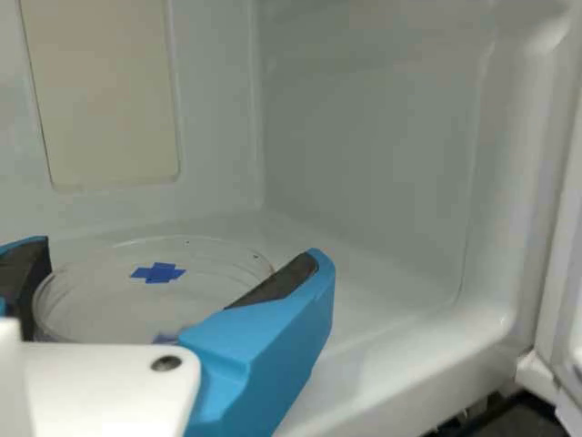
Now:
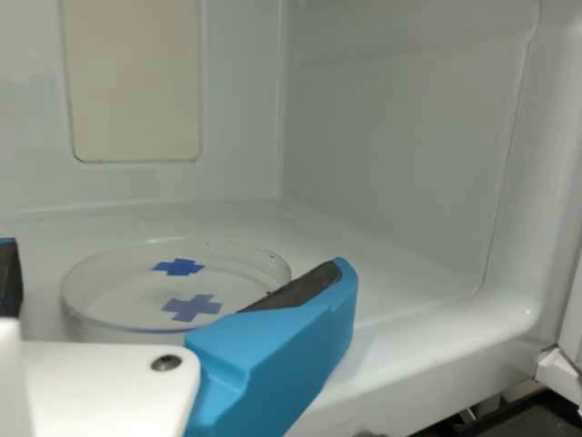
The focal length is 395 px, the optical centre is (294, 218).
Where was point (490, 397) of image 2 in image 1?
[477, 400]
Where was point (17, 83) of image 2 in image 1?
out of view
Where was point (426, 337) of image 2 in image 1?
[414, 351]
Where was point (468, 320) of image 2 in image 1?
[451, 330]
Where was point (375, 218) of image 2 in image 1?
[356, 230]
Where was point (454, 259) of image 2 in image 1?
[434, 269]
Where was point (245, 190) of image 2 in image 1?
[226, 204]
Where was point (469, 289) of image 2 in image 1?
[450, 299]
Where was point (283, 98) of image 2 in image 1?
[259, 112]
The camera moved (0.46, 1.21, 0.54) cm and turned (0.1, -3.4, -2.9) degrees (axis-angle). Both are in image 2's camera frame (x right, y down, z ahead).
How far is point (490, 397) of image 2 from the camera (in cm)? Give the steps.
In image 1: (477, 400)
Lens distortion: small
Corrected for the turn = (477, 400) rotated by (-0.1, 3.4, 2.9) degrees = (497, 416)
Parallax in y = 416 - 397 = 19 px
Pixels from centre = 416 - 218 = 198 px
Depth = (focal length * move down - pixels from centre * move ahead) / parallax = (395 * 1.21 - 198 * 0.54) / 19 = (477.95 - 106.92) / 19 = 371.03 / 19 = 19.5 cm
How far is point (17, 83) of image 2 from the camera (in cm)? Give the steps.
In image 1: out of view, so can't triangulate
Estimated depth ~ 29.7 cm
